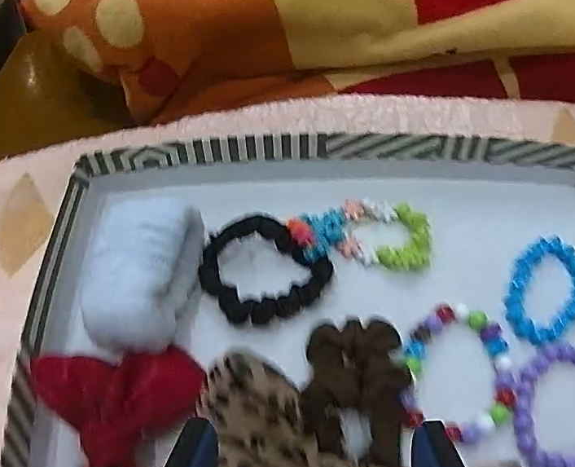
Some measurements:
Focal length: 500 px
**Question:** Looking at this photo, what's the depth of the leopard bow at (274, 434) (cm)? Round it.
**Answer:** 17 cm.

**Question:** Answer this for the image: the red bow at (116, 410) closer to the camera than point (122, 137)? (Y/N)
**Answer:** Y.

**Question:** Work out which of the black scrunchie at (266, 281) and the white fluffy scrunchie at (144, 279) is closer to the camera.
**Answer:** The white fluffy scrunchie.

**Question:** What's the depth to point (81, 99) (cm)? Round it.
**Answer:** 40 cm.

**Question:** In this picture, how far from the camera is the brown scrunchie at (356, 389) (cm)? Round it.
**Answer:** 20 cm.

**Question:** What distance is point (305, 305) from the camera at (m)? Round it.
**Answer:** 0.24 m.

